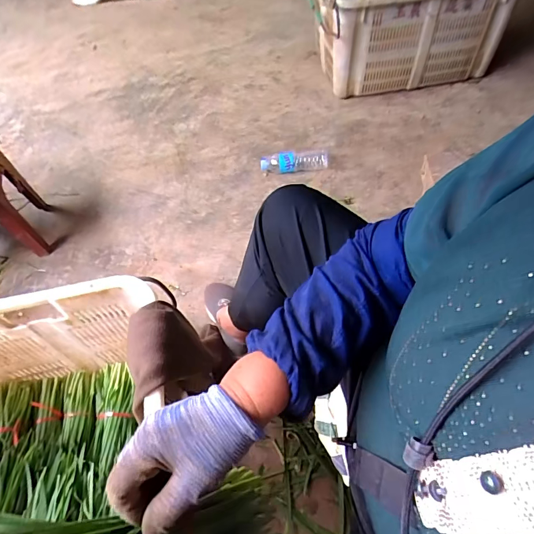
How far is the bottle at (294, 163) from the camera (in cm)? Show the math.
Endpoints: (259, 164), (328, 158)
Real size ~ 22.9 cm
Size in pixels = sqrt((328 - 259)**2 + (164 - 158)**2) = 69 px
Focal length ~ 380 px
Distance from the camera = focal length * real size / size in pixels = 380 * 22.9 / 69 = 126.1 cm
